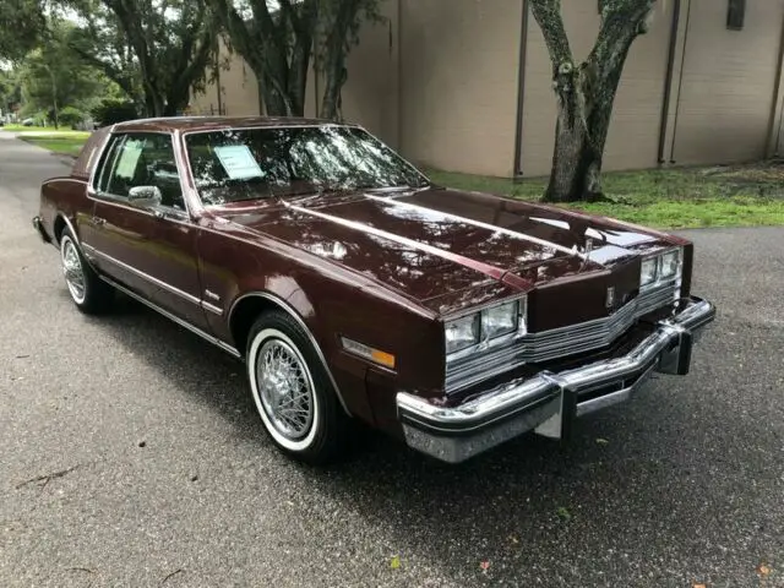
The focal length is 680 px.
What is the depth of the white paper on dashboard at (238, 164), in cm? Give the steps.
Endpoints: (214, 148), (264, 175)
Physical size ~ 33.8 cm
Size in the image = sqrt((264 - 214)**2 + (175 - 148)**2) = 57 px
Depth = focal length * physical size / size in the image = 680 * 33.8 / 57 = 403.2 cm
